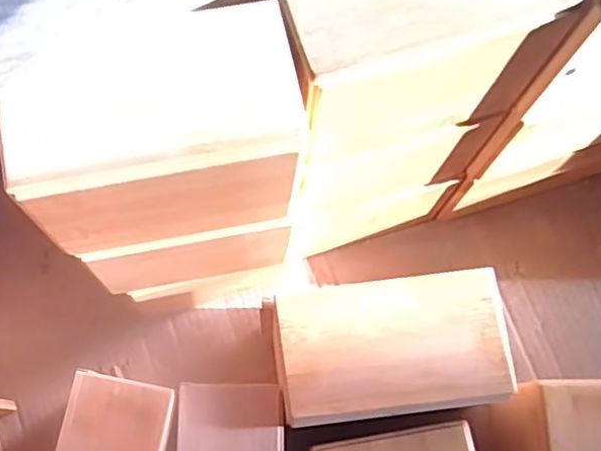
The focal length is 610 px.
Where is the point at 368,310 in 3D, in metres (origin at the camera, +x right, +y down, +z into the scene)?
(0.050, 0.066, 0.464)

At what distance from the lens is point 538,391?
47.2cm

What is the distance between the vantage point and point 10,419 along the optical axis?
1.722 feet

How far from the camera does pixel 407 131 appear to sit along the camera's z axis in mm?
406

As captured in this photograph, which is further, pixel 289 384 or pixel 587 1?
pixel 289 384

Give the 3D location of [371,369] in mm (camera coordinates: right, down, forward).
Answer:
(52, 108, 449)

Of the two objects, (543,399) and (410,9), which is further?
(543,399)

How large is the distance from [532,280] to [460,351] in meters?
0.190

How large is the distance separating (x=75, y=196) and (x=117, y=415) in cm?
21.4

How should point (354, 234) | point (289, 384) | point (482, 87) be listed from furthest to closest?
1. point (354, 234)
2. point (289, 384)
3. point (482, 87)

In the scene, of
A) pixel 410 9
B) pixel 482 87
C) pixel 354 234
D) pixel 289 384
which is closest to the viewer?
pixel 410 9

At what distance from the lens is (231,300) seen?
57.5 centimetres

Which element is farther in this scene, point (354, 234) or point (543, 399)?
point (354, 234)

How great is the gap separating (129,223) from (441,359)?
0.245m

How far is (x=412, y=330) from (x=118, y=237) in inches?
8.83

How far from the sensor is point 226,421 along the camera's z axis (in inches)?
17.43

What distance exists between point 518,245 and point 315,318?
25.5 cm

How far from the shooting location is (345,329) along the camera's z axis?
45.9 centimetres

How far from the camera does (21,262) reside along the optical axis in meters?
0.571

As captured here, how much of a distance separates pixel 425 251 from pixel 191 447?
296 millimetres

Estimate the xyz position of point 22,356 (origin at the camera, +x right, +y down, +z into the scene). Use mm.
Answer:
(-265, 125, 554)

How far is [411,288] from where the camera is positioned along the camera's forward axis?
0.471 metres

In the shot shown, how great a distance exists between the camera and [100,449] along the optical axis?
1.400ft
